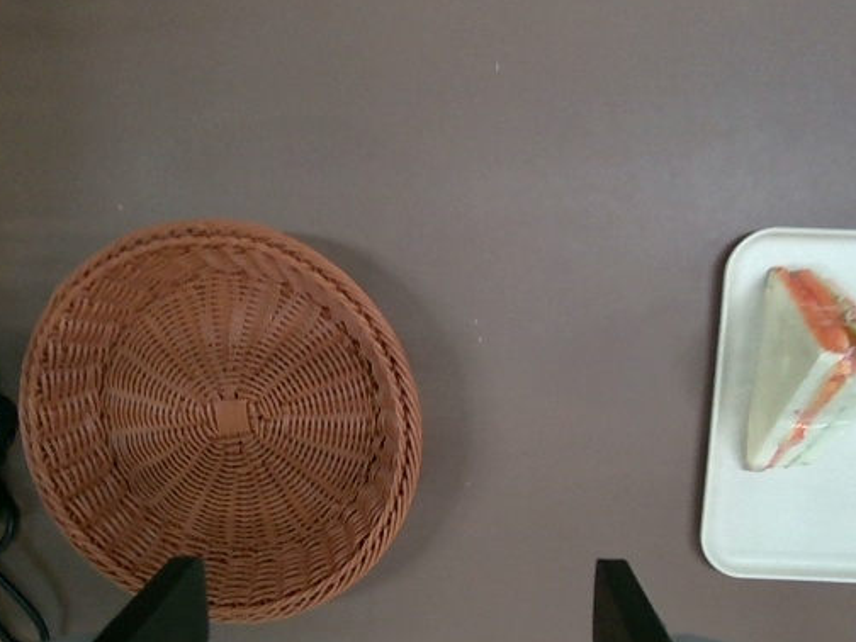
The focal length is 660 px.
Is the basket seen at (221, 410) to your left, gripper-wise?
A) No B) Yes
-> B
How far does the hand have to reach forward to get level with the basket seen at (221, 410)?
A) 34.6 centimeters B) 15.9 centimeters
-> A
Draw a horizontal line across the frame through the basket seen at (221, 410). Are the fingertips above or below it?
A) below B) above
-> A
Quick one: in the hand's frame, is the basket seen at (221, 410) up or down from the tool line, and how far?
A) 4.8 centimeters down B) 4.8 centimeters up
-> A
